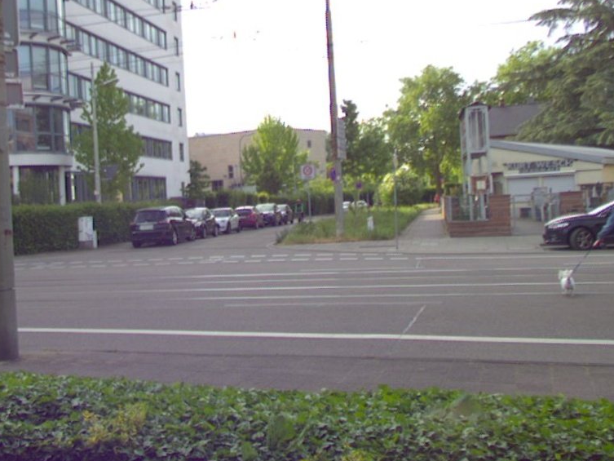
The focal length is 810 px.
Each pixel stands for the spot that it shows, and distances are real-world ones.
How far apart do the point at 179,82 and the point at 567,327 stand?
214 feet

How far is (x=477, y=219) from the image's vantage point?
31045 millimetres

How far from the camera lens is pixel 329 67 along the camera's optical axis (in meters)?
30.9

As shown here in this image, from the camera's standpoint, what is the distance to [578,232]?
24.9 meters

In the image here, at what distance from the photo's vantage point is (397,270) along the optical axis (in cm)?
1967

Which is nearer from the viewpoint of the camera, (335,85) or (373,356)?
(373,356)

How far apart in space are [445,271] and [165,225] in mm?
16733

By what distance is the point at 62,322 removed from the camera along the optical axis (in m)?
12.8

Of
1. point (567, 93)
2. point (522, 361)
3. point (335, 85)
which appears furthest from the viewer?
point (567, 93)

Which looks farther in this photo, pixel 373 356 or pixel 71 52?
pixel 71 52

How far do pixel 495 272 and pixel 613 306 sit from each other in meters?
6.05

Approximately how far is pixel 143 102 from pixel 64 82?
67.7ft

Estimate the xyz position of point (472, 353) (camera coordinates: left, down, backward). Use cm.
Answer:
(-178, 132, -950)

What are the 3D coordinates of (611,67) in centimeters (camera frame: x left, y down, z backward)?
(-2605, -1393, -7665)

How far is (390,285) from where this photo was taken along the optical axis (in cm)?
1615

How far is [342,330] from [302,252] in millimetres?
17038

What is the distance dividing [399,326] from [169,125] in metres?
60.1

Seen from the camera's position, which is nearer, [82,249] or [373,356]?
[373,356]

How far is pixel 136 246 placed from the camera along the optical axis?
33.9 meters

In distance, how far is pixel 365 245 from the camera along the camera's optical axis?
29715mm

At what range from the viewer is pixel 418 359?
9146mm

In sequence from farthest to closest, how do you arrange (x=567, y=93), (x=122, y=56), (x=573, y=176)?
(x=567, y=93)
(x=122, y=56)
(x=573, y=176)

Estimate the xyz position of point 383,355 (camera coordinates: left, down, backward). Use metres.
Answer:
(-0.82, 1.37, -9.50)
